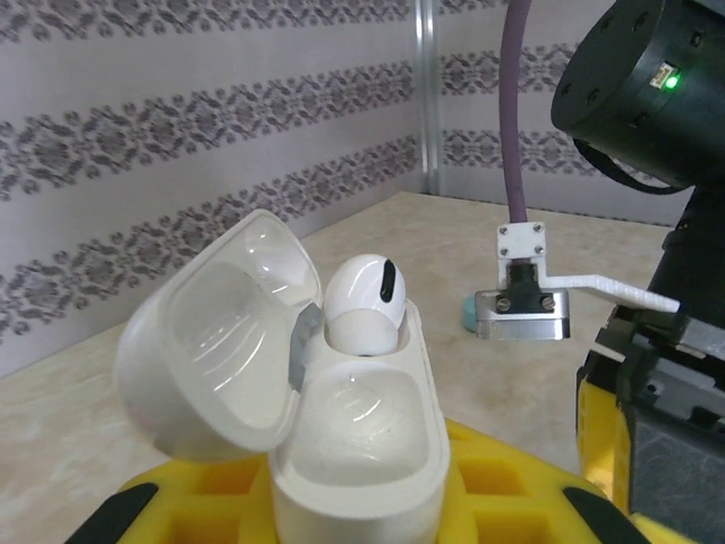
What is the position of the white earbud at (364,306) in m, measured from the camera along the axes x right, y down, z forward? -> (0.002, 0.006, 0.081)
